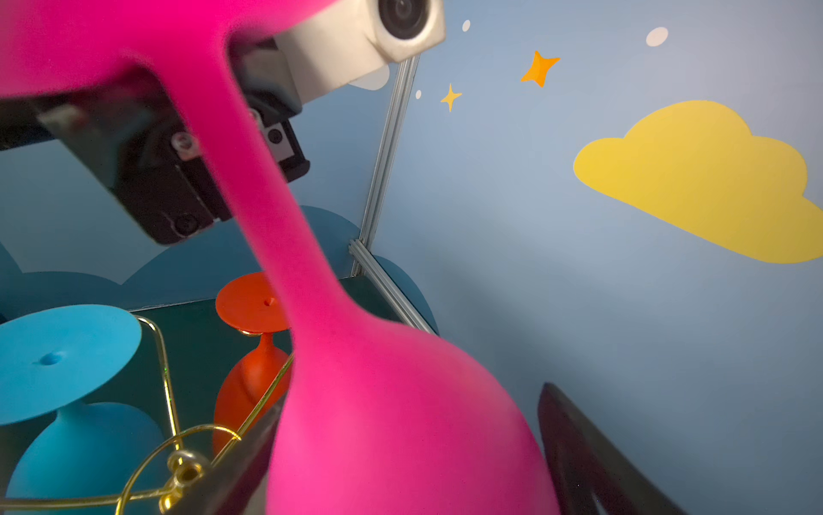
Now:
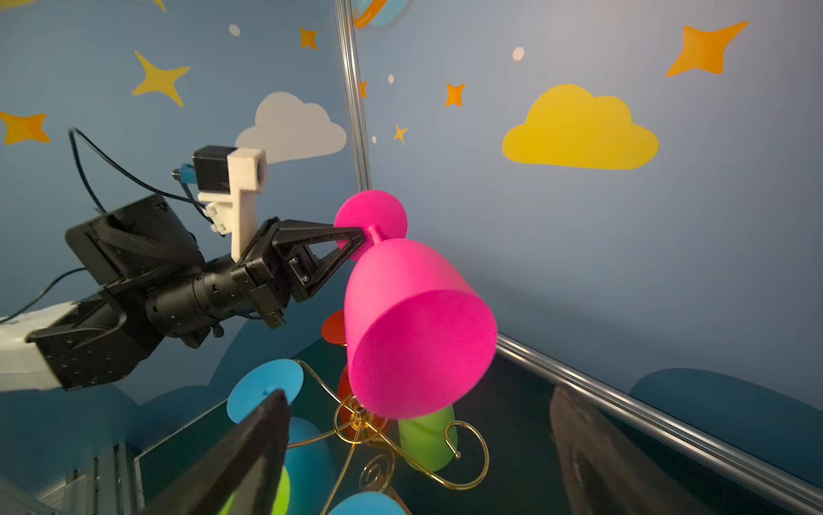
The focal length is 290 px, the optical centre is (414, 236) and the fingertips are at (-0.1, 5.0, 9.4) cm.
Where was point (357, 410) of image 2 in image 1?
[182, 479]
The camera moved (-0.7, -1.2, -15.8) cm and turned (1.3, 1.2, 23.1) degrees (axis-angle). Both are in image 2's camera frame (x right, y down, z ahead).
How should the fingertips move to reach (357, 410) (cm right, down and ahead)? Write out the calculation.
Match in image 1: (182, 479)
Lens distortion: small
With the camera's turn undone = (182, 479) rotated by (-1.3, -1.2, -23.1) degrees = (287, 570)
Shift in y = 570 - 410 = 160 px
Pixels from centre = 570 - 236 = 334 px
Depth = (focal length * move down - pixels from centre * move ahead) / shift = (290 * (-1.2) - 334 * (-15.8)) / 160 = (-348 - (-5277.2)) / 160 = 4929.2 / 160 = 30.8 cm
Right of the camera ~ -6.0 cm
Down from the camera ~ 17.4 cm
Offset = (right, down, depth) - fingertips = (-6.0, 17.4, 30.8) - (-0.1, 5.0, 9.4) = (-5.9, 12.4, 21.4) cm
Between the fingers? no
